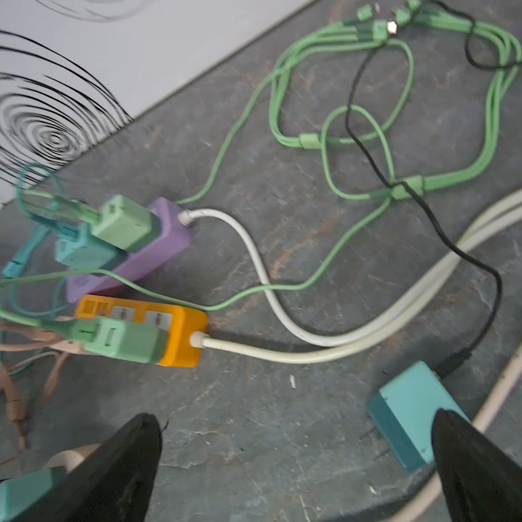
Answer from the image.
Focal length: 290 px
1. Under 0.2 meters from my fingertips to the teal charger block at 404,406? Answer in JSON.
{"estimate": true}
